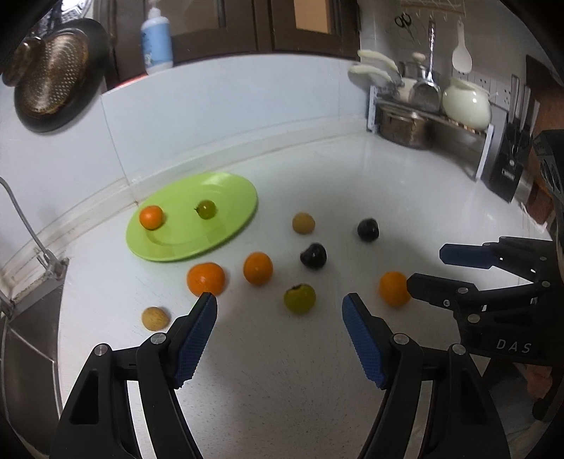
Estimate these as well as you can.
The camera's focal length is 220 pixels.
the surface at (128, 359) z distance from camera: 6.1 centimetres
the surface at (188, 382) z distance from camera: 14.6 centimetres
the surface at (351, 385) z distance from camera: 13.9 centimetres
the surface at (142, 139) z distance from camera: 32.6 centimetres
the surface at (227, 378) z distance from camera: 15.1 centimetres
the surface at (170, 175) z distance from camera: 39.1 centimetres
